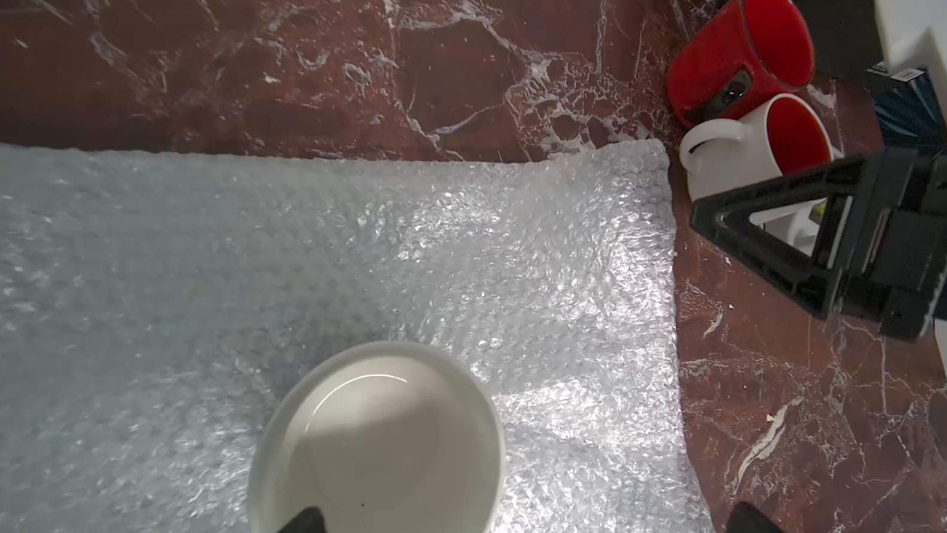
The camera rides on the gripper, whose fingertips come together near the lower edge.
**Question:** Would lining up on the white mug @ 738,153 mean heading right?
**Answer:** Yep.

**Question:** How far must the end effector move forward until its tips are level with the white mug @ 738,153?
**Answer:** Something like 10.3 inches.

